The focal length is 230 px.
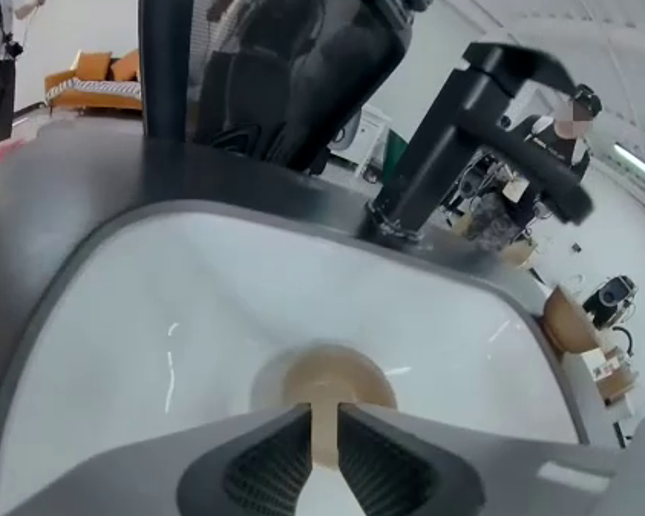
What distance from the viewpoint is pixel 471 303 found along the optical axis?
0.222 meters

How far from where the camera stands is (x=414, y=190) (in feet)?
0.616

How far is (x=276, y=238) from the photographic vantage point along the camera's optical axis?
171 millimetres

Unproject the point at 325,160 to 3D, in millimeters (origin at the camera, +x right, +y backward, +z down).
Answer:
(26, -2137, -929)

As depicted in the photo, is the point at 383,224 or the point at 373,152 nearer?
the point at 383,224

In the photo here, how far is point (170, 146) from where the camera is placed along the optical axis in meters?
0.199

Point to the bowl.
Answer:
(333, 372)

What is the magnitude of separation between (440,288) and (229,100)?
0.333 meters

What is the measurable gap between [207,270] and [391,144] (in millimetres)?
2961

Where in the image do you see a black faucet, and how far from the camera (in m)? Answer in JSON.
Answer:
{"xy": [487, 104], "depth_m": 0.135}

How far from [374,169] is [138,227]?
3008 millimetres

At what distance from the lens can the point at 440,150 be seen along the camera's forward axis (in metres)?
0.163

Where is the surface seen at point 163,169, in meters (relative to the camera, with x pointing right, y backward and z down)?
(-0.133, -0.172, -0.078)

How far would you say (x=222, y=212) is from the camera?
16.2 cm

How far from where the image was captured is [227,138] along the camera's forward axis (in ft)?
1.055

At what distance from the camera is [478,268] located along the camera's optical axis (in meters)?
0.260

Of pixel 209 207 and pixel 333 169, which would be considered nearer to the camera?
pixel 209 207

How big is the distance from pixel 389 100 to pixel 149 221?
134.66 inches

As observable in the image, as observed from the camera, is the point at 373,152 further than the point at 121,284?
Yes
